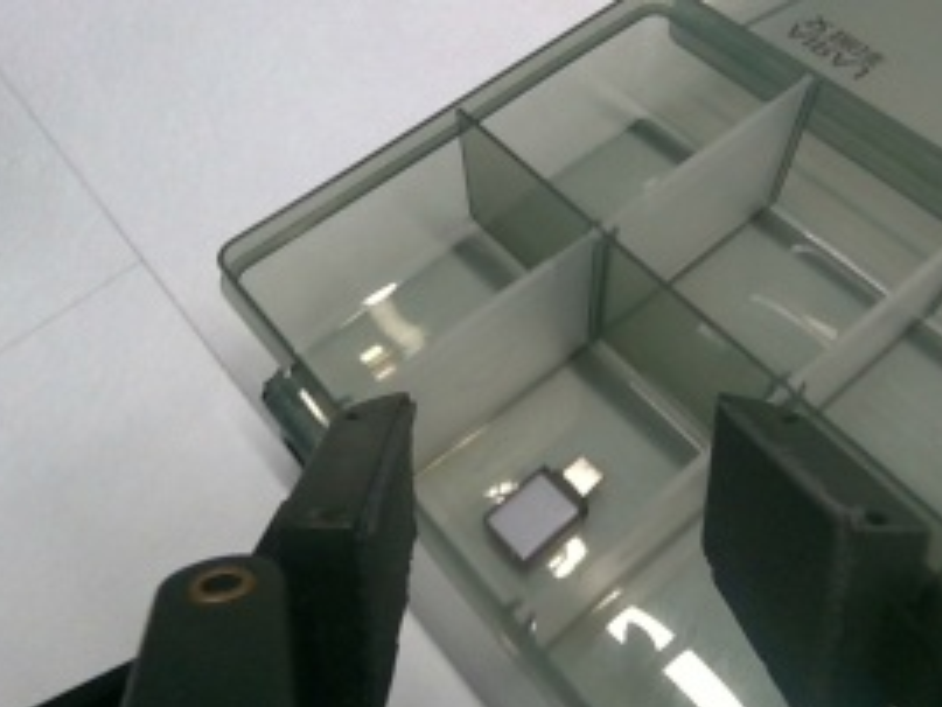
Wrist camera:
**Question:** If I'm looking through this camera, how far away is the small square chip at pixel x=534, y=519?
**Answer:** 6.4 inches.

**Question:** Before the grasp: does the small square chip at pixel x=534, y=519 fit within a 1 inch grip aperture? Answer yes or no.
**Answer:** Yes.

